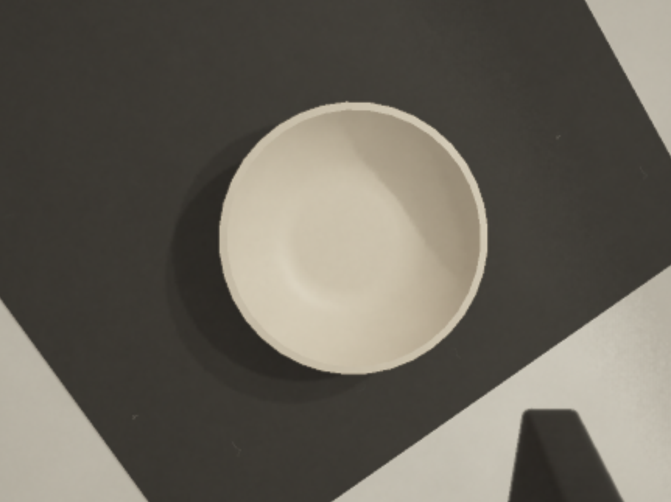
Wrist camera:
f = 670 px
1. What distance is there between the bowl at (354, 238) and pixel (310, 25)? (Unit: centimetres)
roughly 9.4 centimetres
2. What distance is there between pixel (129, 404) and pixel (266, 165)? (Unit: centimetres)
roughly 11.8 centimetres
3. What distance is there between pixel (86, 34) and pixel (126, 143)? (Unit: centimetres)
roughly 4.7 centimetres
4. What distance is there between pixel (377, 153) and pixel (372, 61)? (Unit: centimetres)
roughly 4.2 centimetres
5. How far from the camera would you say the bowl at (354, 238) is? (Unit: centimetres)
About 29.4 centimetres from the camera.
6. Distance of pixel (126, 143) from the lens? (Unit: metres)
Looks like 0.283 metres.
